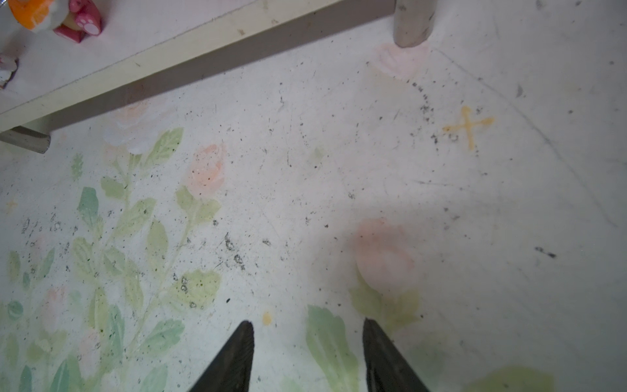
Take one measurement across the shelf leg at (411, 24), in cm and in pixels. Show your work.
Actual size: about 2.6 cm
Edge pixels: (393, 24), (434, 24)
Apparent size = 434 - 393 = 41 px
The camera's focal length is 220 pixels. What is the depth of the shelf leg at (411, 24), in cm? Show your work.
Depth = focal length * actual size / apparent size = 220 * 2.6 / 41 = 14.0 cm
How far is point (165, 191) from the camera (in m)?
0.208
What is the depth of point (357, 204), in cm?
14.7
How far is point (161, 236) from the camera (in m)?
0.200
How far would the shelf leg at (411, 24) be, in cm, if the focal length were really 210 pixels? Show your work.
Depth = focal length * actual size / apparent size = 210 * 2.6 / 41 = 13.3 cm
